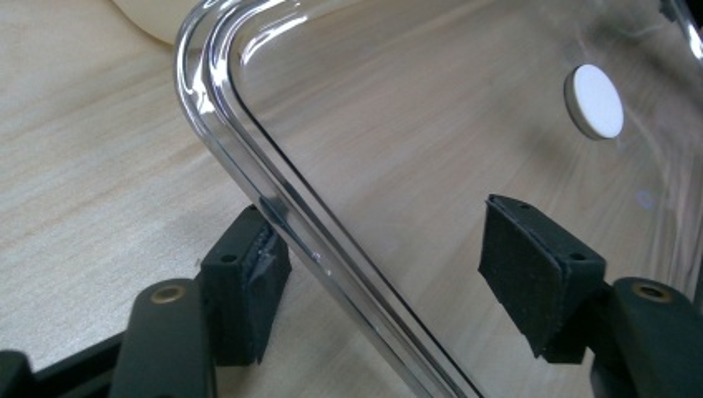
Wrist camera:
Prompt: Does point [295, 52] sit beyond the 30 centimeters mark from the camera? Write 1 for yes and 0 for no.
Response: 0

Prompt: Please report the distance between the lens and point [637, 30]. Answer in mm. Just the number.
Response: 346

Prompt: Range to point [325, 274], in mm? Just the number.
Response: 112

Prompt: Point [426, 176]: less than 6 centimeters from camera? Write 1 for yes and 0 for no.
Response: 0

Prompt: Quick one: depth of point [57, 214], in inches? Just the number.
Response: 3.6

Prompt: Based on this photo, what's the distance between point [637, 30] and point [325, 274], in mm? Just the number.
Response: 415

